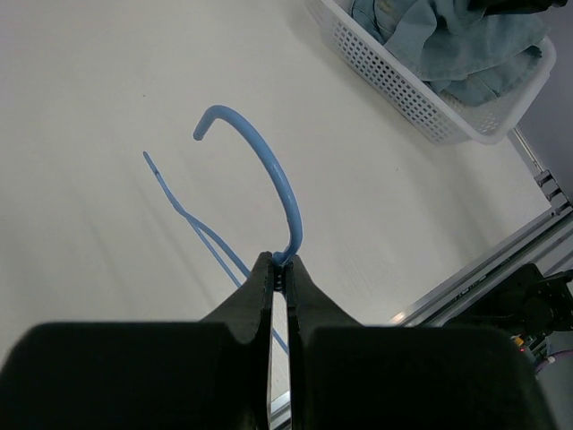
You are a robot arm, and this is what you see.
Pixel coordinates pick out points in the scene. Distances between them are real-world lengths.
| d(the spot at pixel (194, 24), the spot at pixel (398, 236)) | 45.4 centimeters |
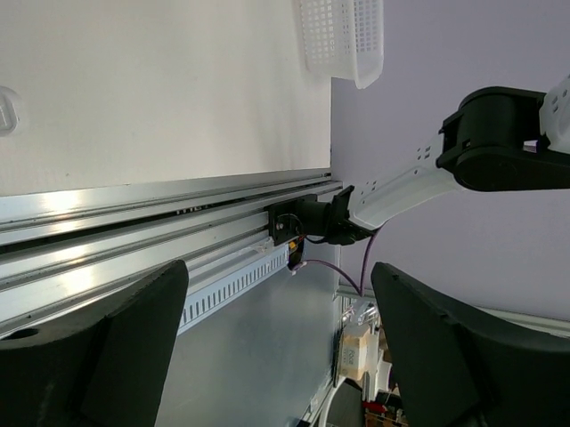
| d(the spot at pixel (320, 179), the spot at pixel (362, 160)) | 17.9 centimeters |
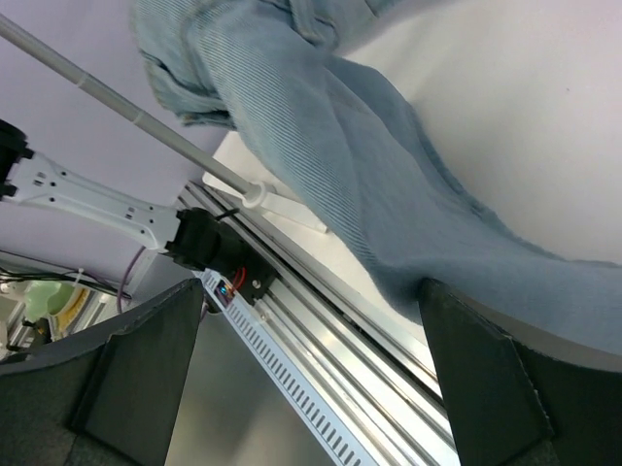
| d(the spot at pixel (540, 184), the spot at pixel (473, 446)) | 38.3 centimeters |
